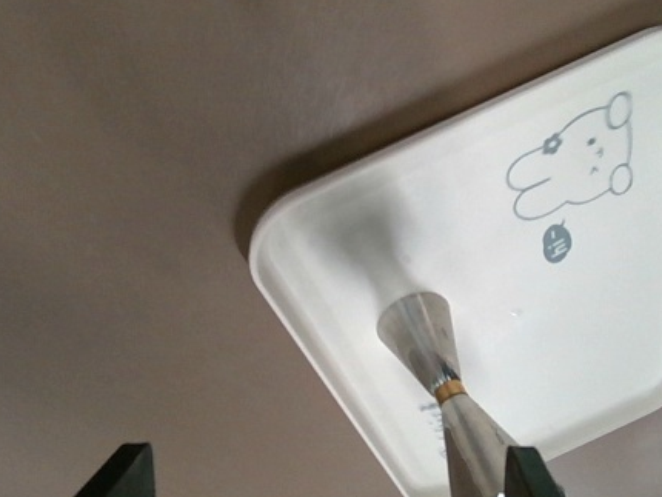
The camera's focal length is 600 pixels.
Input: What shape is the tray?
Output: It looks like a rectangle with rounded corners.
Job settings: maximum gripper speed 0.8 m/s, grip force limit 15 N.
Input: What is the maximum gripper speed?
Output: 0.8 m/s
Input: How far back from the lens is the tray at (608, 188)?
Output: 12 inches
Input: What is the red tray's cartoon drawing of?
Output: The tray is white; it shows a bunny.
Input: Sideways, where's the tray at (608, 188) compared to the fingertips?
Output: Right: 5 inches
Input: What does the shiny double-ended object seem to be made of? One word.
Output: Metal
